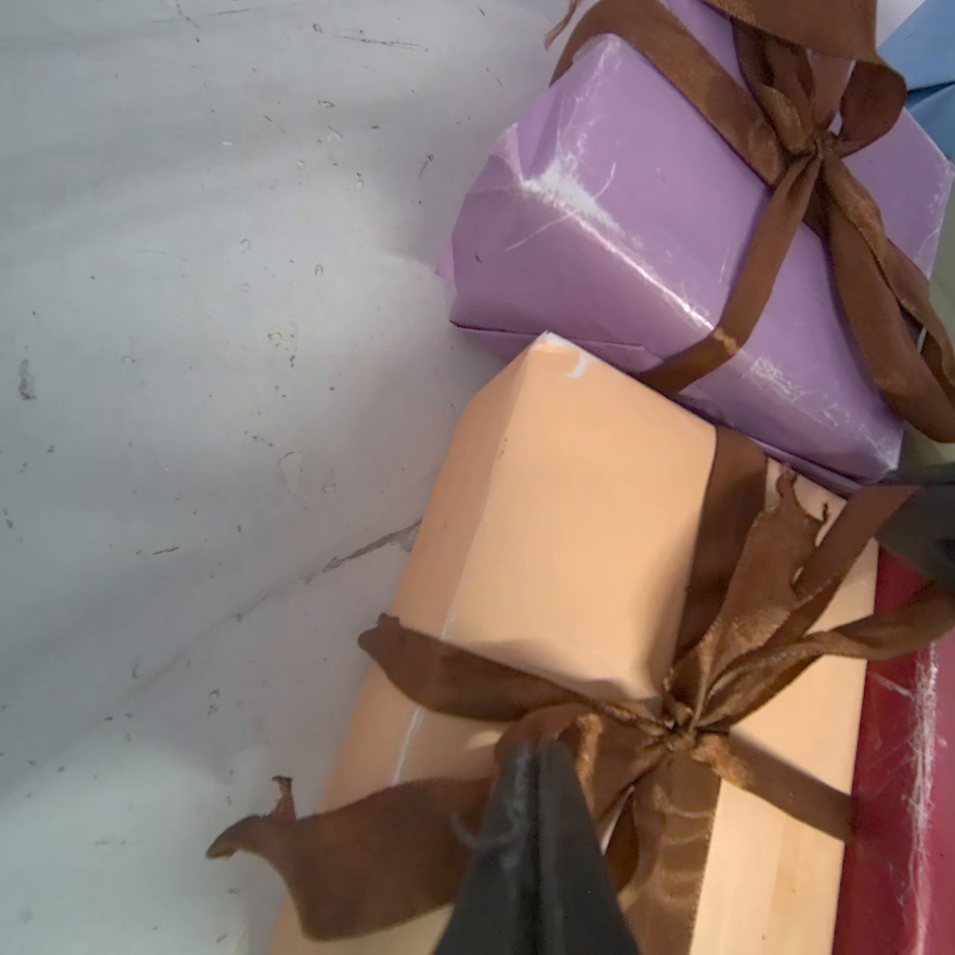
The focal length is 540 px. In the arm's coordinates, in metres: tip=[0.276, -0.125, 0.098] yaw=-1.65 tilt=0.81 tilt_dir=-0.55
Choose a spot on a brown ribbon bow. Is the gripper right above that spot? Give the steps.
Brown ribbon bow: pixel (799, 41)
Spot straight below the gripper: (436, 702)
Error right in the image ≈ 0.069 m
Error up in the image ≈ 0.167 m
Image right, in the arm's axes = (cos(yaw), sin(yaw)) = (cos(-1.65), sin(-1.65)) = (-0.079, -0.997)
Image up, in the arm's axes = (-sin(yaw), cos(yaw)) = (0.997, -0.079)
Move = error right × image right + error up × image up = 0.069 × (-0.079, -0.997) + 0.167 × (0.997, -0.079) = (0.161, -0.082) m
Goal = tip + move = (0.276, -0.125) + (0.161, -0.082) = (0.437, -0.207) m
Distance to move = √(0.161² + (-0.082)²) = 0.181 m
Lined up (within 0.02 m)? 0.181 ≥ 0.02, so no
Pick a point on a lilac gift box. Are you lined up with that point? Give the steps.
Lilac gift box: pixel (613, 204)
Spot straight below the gripper: (436, 702)
Error right in the image ≈ 0.017 m
Error up in the image ≈ 0.113 m
Image right, in the arm's axes = (cos(yaw), sin(yaw)) = (cos(-1.65), sin(-1.65)) = (-0.079, -0.997)
Image up, in the arm's axes = (-sin(yaw), cos(yaw)) = (0.997, -0.079)
Move = error right × image right + error up × image up = 0.017 × (-0.079, -0.997) + 0.113 × (0.997, -0.079) = (0.111, -0.026) m
Goal = tip + move = (0.276, -0.125) + (0.111, -0.026) = (0.387, -0.151) m
Distance to move = √(0.111² + (-0.026)²) = 0.114 m
Lined up (within 0.02 m)? 0.114 ≥ 0.02, so no
